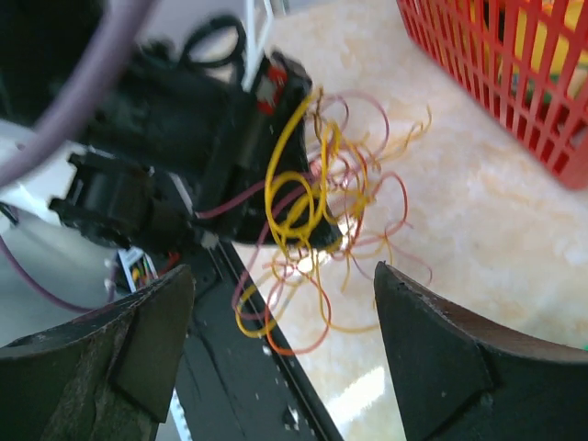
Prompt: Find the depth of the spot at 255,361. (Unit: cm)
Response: 36.1 cm

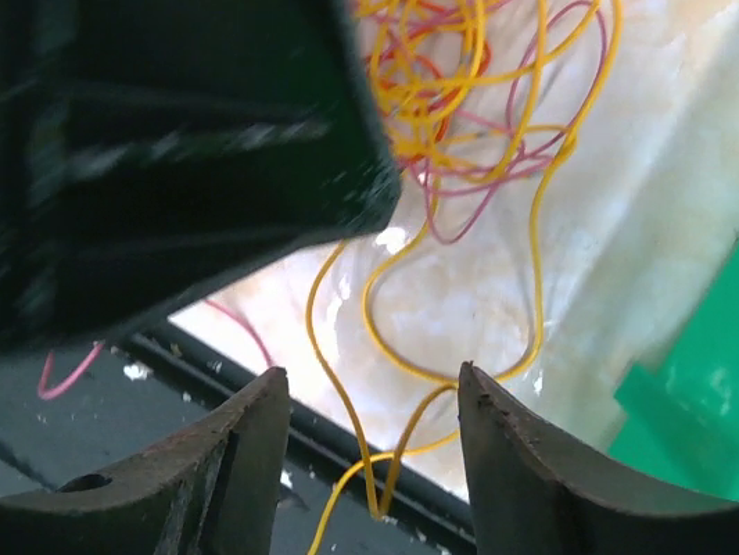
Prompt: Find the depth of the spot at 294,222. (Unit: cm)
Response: 9.5 cm

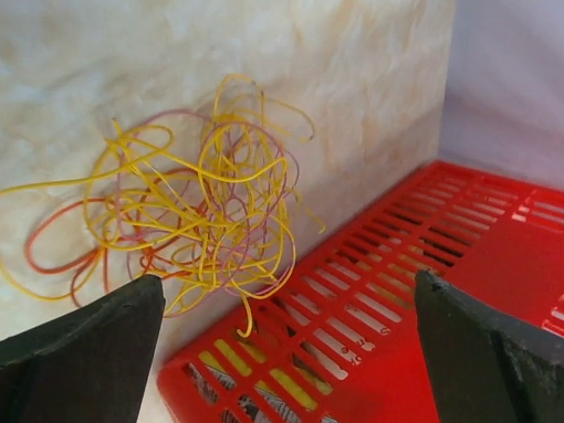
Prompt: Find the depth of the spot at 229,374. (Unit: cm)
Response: 29.1 cm

